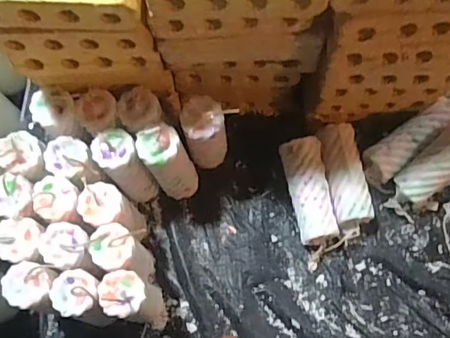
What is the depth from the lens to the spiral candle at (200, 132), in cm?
62.7
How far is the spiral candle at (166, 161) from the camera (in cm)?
61.4
